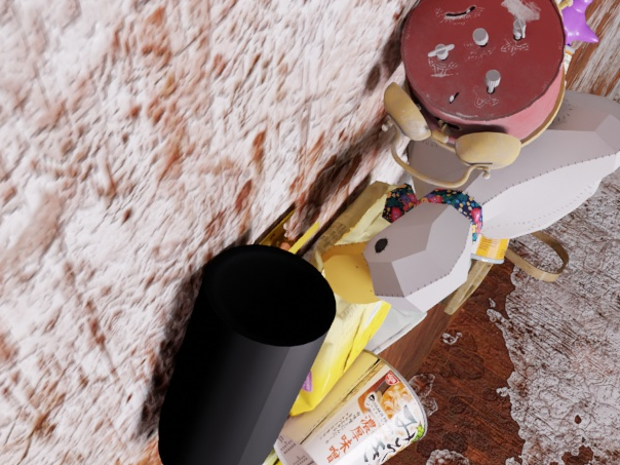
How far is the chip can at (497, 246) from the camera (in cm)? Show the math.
Opposite edges: (567, 44), (487, 262)
True size across the view ≈ 22.6 cm
Size in the image = √((567 − 487)² + (262 − 44)²) = 232 px
Focal length ≈ 940 px
Distance from the camera = focal length × true size / size in the image = 940 × 22.6 / 232 = 91.6 cm
